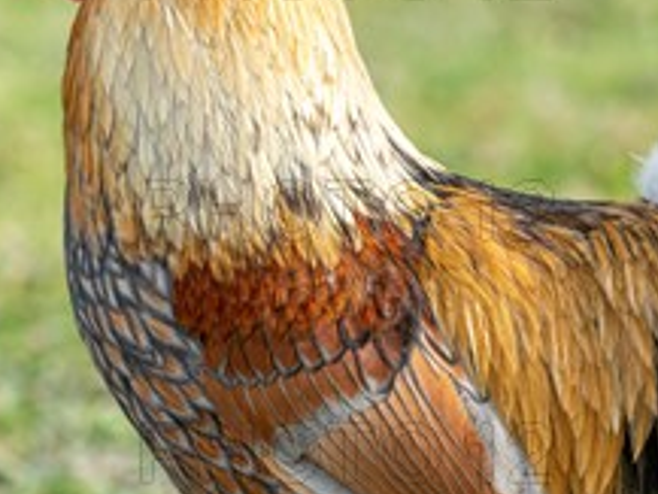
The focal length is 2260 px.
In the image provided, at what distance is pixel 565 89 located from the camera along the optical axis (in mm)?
10656

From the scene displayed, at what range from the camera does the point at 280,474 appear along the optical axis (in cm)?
392

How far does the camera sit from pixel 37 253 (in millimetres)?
8713

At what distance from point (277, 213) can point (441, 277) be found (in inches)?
13.5

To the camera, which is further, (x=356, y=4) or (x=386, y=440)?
(x=356, y=4)

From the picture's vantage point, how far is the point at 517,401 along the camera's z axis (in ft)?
13.3

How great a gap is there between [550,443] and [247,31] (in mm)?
919

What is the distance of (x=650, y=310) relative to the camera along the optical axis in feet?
13.8

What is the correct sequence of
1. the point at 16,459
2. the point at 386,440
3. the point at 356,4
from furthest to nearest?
the point at 356,4 → the point at 16,459 → the point at 386,440

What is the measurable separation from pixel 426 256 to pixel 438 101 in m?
6.37

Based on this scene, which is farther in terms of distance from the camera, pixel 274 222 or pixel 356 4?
pixel 356 4

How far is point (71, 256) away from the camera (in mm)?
4090

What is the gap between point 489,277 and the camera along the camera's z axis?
4112mm

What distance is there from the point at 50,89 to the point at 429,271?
273 inches

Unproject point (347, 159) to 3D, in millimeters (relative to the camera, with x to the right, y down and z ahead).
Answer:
(33, -156, 4023)

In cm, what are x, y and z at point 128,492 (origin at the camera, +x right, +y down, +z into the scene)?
(-58, 72, 664)

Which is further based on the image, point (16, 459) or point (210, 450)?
point (16, 459)

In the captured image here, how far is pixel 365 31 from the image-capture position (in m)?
12.1

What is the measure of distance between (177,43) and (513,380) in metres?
0.85

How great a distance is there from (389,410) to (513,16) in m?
8.70

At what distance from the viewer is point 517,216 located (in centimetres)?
431

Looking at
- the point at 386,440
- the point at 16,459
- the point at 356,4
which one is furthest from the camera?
the point at 356,4

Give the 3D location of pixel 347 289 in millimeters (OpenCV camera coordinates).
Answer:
(32, 74, 3955)
